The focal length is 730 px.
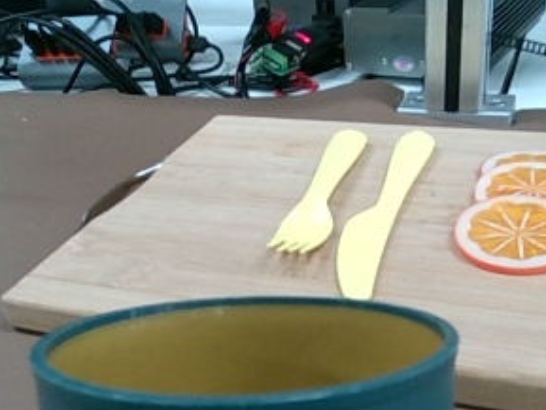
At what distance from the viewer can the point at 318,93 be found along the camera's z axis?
577 mm

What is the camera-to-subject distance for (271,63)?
0.652 metres

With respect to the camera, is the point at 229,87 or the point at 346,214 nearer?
the point at 346,214

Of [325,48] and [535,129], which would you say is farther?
[325,48]

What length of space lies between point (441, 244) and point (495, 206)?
1.38 inches

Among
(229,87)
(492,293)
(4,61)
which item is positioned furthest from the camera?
(4,61)

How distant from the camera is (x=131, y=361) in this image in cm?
15.3

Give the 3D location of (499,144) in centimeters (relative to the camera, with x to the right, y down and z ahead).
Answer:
(13.4, -3.5, 43.7)

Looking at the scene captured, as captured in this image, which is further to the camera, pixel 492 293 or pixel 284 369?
pixel 492 293

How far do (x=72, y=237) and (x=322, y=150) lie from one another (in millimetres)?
159

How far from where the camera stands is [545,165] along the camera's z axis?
0.385 metres

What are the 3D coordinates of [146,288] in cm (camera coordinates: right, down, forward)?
(-5.7, 3.8, 33.2)

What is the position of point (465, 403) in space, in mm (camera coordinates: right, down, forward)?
(72, 73, 263)

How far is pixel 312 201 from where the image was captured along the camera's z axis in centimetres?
37.3

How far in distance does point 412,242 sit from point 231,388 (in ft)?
0.644

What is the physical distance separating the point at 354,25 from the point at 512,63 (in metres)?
0.143

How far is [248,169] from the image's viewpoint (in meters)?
0.441

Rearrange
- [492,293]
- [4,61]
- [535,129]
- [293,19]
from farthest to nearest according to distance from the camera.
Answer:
[4,61]
[293,19]
[535,129]
[492,293]

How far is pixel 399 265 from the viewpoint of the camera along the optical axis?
0.326 m

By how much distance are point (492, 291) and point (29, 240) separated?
10.21 inches

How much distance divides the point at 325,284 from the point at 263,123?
0.208m

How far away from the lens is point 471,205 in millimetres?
371

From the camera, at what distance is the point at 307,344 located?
163mm
